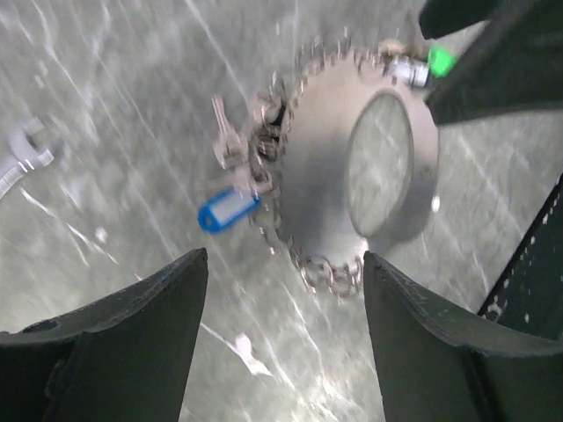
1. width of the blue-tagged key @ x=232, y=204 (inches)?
Roughly 0.9 in.
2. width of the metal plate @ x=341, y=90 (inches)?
Roughly 4.7 in.
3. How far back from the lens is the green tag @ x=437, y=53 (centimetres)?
Roughly 29.3 cm.
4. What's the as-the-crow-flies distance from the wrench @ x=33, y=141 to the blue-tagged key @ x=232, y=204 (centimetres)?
Roughly 14.8 cm.
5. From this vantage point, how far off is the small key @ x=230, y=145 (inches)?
Roughly 11.1 in.
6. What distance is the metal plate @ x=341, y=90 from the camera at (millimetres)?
Roughly 294 mm.
